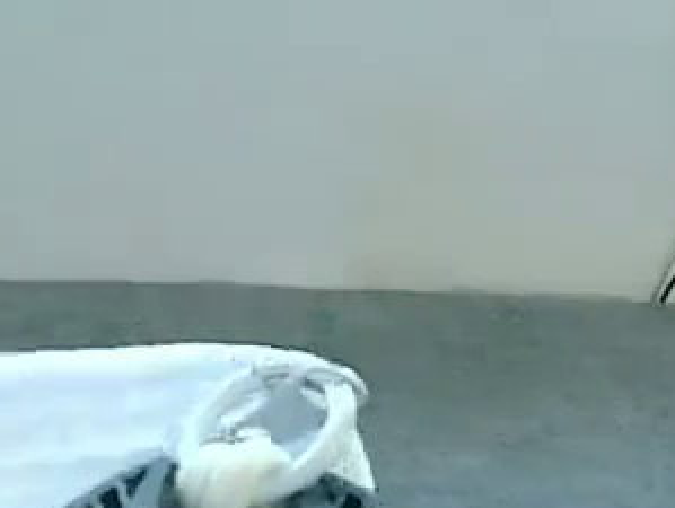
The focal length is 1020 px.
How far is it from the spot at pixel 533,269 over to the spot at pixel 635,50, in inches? approx. 5.2 inches
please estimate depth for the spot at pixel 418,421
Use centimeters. approx. 49.5 centimeters
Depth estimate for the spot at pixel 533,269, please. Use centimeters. approx. 58.8 centimeters
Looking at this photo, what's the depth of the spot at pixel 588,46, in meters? approx. 0.528 meters
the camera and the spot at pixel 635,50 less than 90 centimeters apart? yes
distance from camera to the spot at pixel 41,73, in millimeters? approx. 469 millimeters
